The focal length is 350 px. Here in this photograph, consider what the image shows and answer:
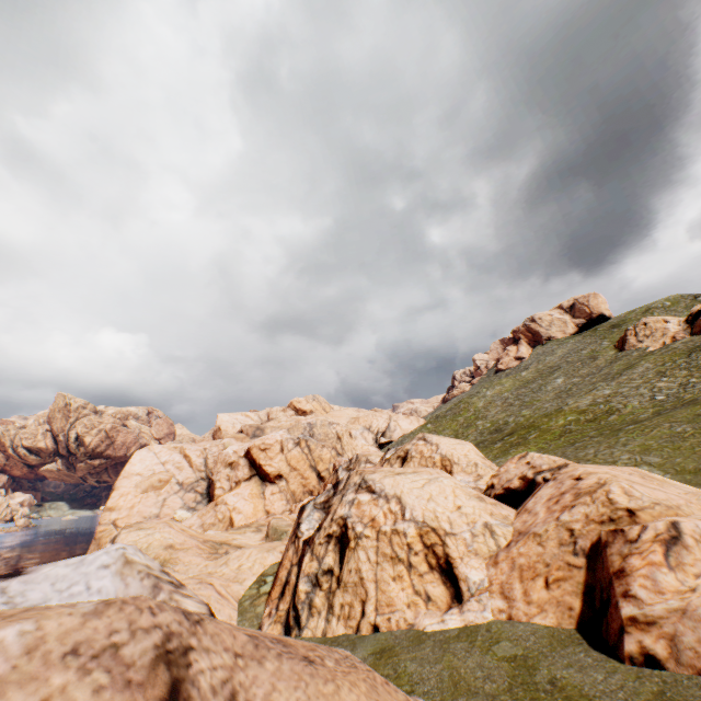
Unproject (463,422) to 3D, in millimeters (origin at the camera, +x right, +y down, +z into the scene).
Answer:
(24056, 15224, 74375)

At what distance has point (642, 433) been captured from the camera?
88.1 feet

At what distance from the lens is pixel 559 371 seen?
77688 millimetres

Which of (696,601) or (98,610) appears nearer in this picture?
(98,610)

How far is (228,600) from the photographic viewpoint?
18781 millimetres

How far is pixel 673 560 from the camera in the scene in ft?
28.0

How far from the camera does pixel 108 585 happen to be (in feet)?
25.0

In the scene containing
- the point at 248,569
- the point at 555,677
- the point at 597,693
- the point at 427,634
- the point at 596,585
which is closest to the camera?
the point at 597,693

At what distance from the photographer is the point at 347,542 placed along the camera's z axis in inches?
642

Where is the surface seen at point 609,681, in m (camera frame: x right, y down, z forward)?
(5.57, 7.13, 7.54)

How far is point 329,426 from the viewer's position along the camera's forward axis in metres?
74.2

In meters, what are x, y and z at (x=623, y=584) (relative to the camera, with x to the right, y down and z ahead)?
(6.87, 5.88, 8.81)

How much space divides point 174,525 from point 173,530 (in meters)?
2.12

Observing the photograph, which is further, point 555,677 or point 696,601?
point 555,677

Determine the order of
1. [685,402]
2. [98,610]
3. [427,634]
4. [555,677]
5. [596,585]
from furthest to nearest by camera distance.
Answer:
[685,402], [427,634], [596,585], [555,677], [98,610]

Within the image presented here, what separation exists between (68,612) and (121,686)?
1306 mm

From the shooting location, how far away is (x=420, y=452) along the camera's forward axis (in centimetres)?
3164

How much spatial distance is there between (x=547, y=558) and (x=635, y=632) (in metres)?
3.51

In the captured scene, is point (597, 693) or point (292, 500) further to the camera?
point (292, 500)

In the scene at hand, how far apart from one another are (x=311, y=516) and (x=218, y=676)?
16833 millimetres

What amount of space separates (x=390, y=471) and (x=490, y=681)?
10.9 metres

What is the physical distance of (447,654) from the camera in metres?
10.2

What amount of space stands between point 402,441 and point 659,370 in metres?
45.5
